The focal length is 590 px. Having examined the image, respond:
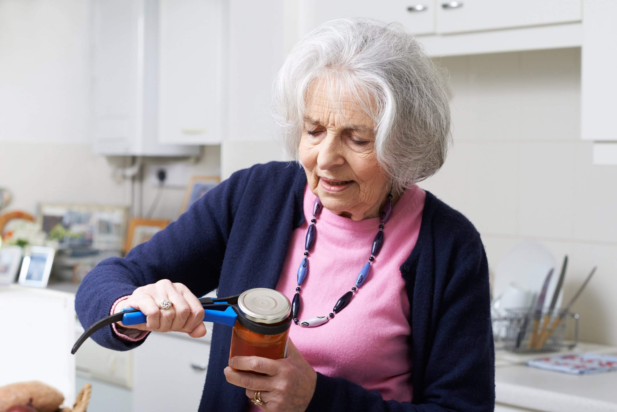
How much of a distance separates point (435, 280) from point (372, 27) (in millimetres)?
423

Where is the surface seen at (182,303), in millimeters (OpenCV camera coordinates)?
(-161, 124, 756)

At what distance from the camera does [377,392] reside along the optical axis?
92 centimetres

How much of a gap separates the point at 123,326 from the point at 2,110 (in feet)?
7.97

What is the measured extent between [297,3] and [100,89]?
3.90 feet

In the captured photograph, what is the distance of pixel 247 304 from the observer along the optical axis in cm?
73

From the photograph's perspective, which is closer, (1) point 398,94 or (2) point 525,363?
(1) point 398,94

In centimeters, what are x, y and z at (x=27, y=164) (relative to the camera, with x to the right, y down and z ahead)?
(-137, -20, 288)

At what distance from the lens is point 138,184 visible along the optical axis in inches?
126

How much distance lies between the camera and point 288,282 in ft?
3.34

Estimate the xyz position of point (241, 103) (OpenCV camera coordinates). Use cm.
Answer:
(-27, -41, 238)

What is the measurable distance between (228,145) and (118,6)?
995 mm

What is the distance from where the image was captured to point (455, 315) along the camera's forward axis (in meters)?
0.95

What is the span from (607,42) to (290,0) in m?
1.15

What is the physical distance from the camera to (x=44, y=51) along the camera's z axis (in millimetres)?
2979

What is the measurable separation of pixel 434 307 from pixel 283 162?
15.7 inches

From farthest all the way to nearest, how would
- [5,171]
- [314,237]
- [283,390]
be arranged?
1. [5,171]
2. [314,237]
3. [283,390]

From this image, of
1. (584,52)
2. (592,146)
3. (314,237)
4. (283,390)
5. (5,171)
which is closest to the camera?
(283,390)

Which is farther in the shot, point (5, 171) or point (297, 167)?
point (5, 171)

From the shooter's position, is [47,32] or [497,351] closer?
[497,351]

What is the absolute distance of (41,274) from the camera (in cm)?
269

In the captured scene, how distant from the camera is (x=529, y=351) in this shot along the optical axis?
178 cm

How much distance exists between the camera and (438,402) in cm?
93
